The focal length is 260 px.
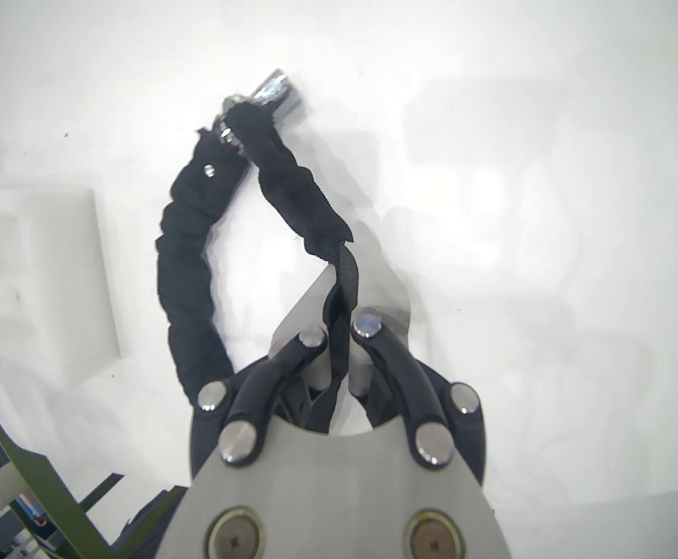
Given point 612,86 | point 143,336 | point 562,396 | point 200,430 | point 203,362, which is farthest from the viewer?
point 143,336

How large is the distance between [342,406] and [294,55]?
221mm

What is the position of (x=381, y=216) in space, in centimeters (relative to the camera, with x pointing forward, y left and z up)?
(14.6, -2.5, 3.5)

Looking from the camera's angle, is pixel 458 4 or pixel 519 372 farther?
pixel 519 372

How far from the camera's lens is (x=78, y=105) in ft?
0.58

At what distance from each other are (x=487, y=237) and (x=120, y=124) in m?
0.26

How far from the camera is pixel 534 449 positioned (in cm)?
16.0

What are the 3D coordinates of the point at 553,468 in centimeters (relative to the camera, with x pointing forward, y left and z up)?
(16.0, -14.0, -12.3)

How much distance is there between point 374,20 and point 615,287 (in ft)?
0.60

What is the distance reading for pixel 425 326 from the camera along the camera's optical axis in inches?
6.18

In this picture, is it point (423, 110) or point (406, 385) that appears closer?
point (406, 385)

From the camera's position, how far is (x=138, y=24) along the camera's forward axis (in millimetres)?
149

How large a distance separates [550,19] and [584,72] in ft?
0.10

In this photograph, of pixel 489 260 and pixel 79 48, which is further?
pixel 79 48

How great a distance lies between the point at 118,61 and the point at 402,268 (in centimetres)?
24.1

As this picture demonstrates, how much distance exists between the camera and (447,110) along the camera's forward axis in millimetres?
123

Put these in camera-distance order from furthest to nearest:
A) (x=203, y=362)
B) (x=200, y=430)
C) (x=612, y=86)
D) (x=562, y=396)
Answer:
(x=203, y=362) → (x=562, y=396) → (x=612, y=86) → (x=200, y=430)

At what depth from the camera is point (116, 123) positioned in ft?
0.56

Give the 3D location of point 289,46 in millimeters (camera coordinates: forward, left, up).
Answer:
(132, 27, 128)

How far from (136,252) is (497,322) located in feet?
0.85

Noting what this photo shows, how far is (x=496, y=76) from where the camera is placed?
0.11m

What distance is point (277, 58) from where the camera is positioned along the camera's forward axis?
0.14 metres

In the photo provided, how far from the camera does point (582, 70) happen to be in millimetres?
104
